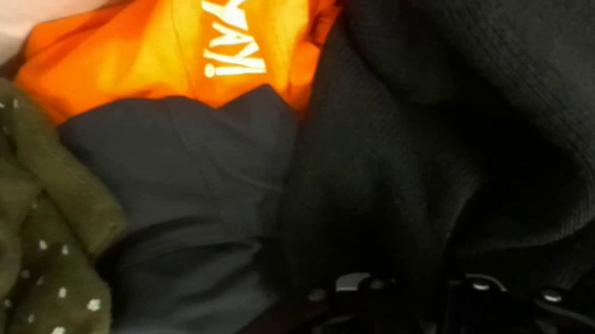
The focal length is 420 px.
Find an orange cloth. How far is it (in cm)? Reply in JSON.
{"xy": [196, 49], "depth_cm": 15.3}
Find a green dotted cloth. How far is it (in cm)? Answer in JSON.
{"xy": [40, 217], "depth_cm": 15.5}
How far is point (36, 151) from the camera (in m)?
0.152
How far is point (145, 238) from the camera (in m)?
0.154
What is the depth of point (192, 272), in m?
0.154
